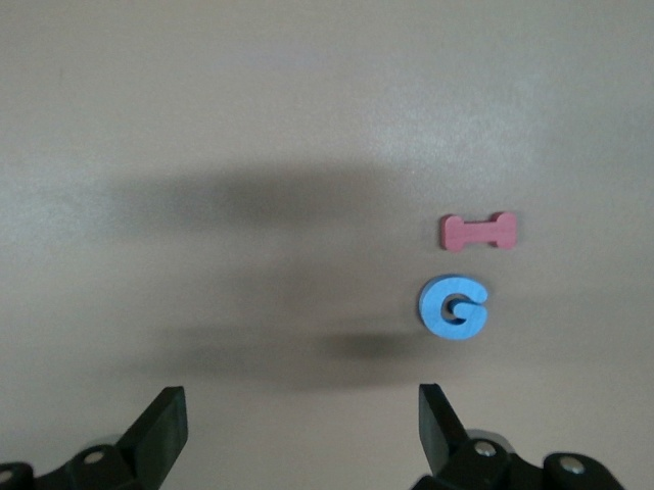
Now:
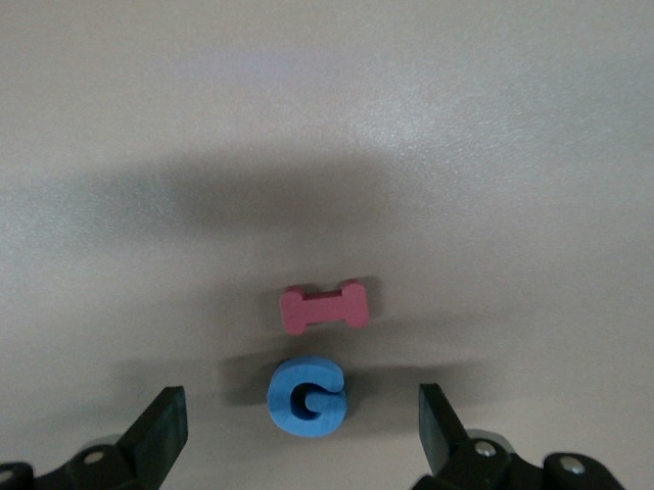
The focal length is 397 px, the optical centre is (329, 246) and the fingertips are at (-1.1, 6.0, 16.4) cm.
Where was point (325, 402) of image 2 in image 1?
[470, 311]
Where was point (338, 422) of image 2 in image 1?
[479, 327]
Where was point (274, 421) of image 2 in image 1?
[426, 324]
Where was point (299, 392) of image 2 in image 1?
[450, 301]
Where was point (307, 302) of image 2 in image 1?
[466, 226]
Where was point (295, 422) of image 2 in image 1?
[444, 326]
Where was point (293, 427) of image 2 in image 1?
[442, 330]
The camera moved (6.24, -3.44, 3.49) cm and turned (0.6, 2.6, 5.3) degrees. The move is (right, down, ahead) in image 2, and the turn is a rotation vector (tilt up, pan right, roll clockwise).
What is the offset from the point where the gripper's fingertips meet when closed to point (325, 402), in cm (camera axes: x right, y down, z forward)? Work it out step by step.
In image 1: (470, 311)
Lens distortion: small
Corrected for the turn = (470, 311) rotated by (-0.6, -2.6, -5.3) degrees = (456, 302)
Parallax in x = 456 − 325 = 131 px
Pixels from centre = 456 − 329 = 127 px
Depth = (focal length × move right − pixels from centre × move ahead) ÷ parallax = (397 × 6.24 − 127 × 3.49) ÷ 131 = (2477.28 − 443.23) ÷ 131 = 2034.05 ÷ 131 = 15.5 cm
Right of the camera = (x − centre x) × depth ÷ focal length = (325 − 329) × 15.5 ÷ 397 = -0.2 cm
Down from the camera = (y − centre y) × depth ÷ focal length = (402 − 246) × 15.5 ÷ 397 = 6.1 cm
From the fingertips = (right, down, depth) − fingertips = (-0.2, 6.1, 15.5) − (-1.1, 6.0, 16.4) = (0.9, 0.1, -0.9) cm
Between the fingers? yes
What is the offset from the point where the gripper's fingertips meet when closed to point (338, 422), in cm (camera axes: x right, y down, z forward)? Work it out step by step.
In image 1: (479, 327)
Lens distortion: small
Corrected for the turn = (479, 327) rotated by (-0.6, -2.6, -5.3) degrees = (466, 317)
Parallax in x = 466 − 338 = 128 px
Pixels from centre = 466 − 329 = 137 px
Depth = (focal length × move right − pixels from centre × move ahead) ÷ parallax = (397 × 6.24 − 137 × 3.49) ÷ 128 = (2477.28 − 478.13) ÷ 128 = 1999.15 ÷ 128 = 15.6 cm
Right of the camera = (x − centre x) × depth ÷ focal length = (338 − 329) × 15.6 ÷ 397 = 0.4 cm
Down from the camera = (y − centre y) × depth ÷ focal length = (422 − 246) × 15.6 ÷ 397 = 6.9 cm
From the fingertips = (right, down, depth) − fingertips = (0.4, 6.9, 15.6) − (-1.1, 6.0, 16.4) = (1.5, 0.9, -0.8) cm
Between the fingers? yes
